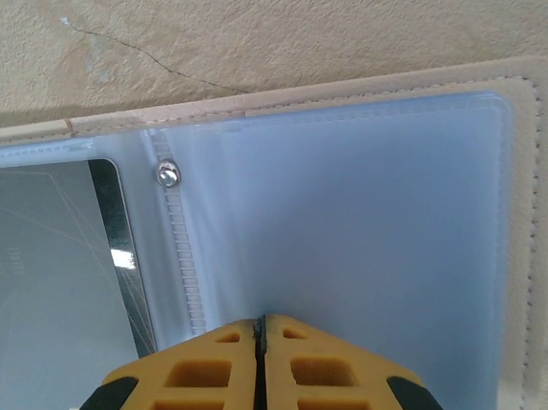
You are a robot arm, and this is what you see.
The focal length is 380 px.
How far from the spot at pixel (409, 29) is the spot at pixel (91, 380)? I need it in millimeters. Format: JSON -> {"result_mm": 123}
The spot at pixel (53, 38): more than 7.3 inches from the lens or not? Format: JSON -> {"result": false}
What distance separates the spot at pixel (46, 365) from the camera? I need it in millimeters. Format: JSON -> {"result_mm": 110}
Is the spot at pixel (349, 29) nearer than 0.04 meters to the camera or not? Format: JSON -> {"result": false}
